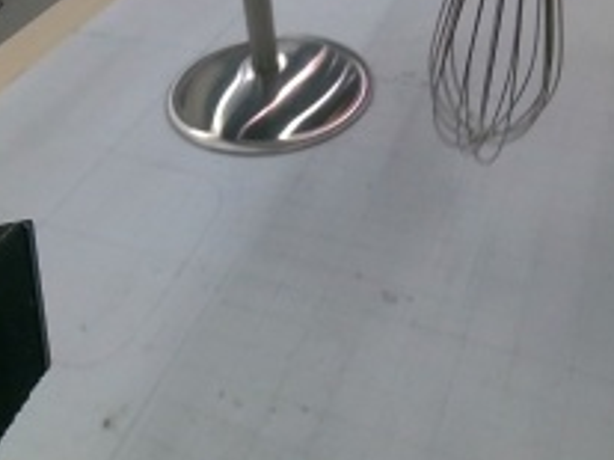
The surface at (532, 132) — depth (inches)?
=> 16.1 in
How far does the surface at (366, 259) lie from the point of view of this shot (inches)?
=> 13.6 in
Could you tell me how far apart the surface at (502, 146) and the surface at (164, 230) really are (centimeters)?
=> 21.2 cm
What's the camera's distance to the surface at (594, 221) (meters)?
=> 0.353 m
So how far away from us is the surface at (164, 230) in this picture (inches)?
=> 14.6 in
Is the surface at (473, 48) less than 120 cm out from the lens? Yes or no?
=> yes
